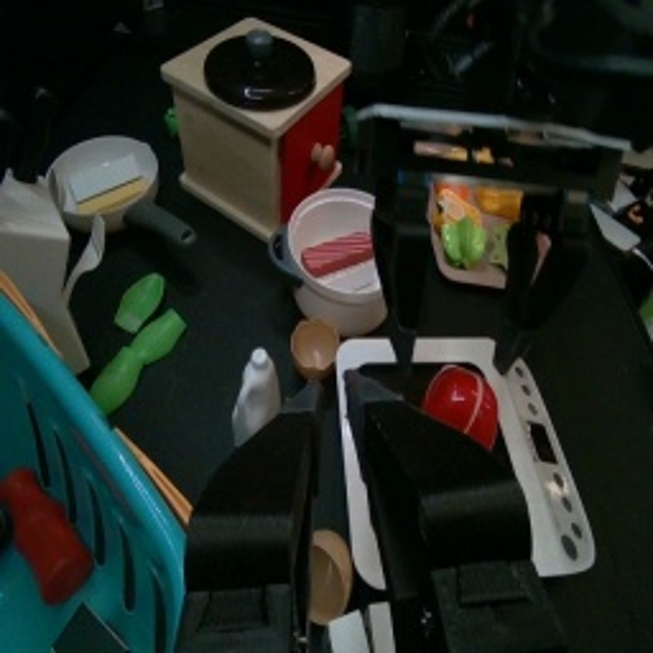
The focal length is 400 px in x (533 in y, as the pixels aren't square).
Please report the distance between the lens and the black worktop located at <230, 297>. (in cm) 37.2 cm.
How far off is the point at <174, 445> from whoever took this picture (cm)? 29.8 cm.
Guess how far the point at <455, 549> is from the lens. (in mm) 71 mm.
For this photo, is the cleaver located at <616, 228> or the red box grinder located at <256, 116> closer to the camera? The red box grinder.
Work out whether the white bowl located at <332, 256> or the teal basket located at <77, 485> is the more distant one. The white bowl.
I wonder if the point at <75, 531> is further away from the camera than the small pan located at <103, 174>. No.
